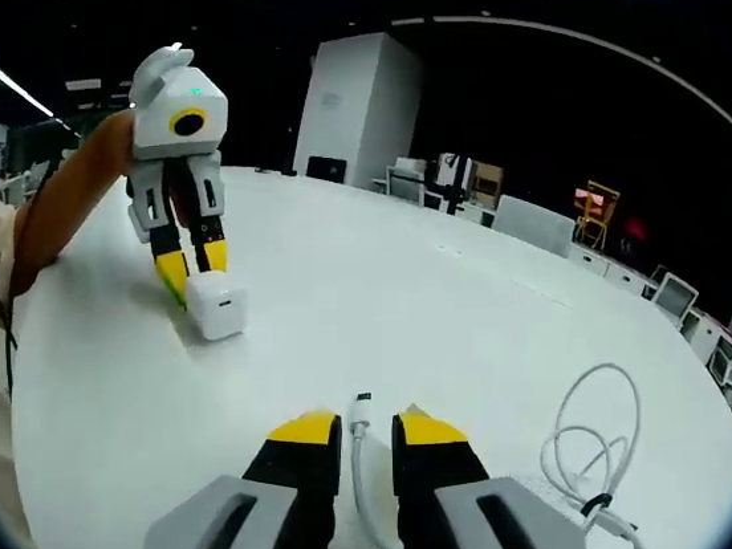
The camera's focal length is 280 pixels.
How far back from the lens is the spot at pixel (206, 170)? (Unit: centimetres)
Roughly 19.5 cm from the viewpoint.

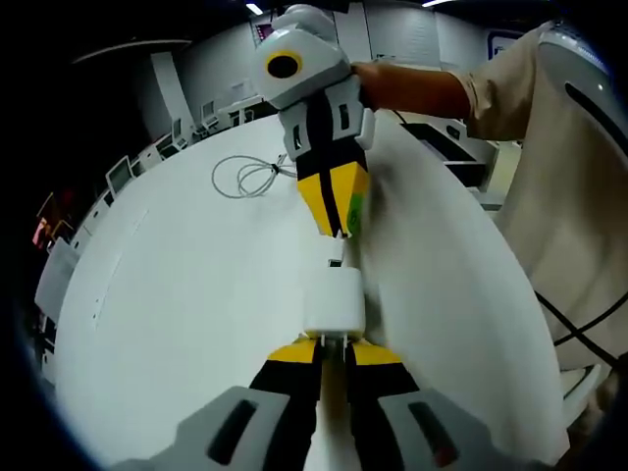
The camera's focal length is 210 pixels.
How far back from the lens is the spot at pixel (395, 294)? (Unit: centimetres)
Roughly 14.5 cm from the viewpoint.

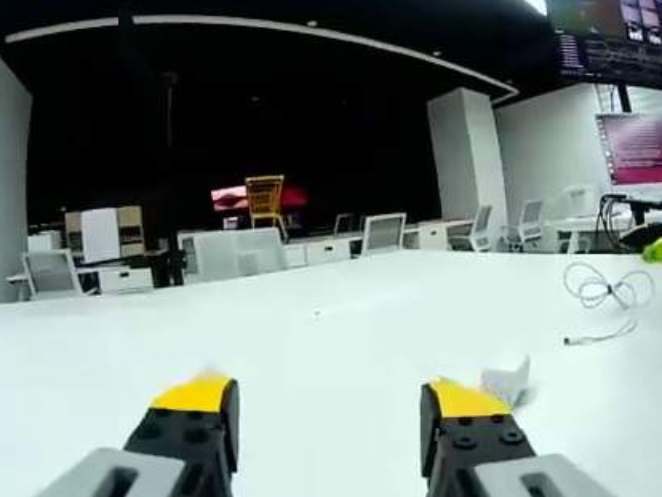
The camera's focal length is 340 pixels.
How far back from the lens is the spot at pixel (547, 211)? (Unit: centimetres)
Roughly 389.4 cm from the viewpoint.

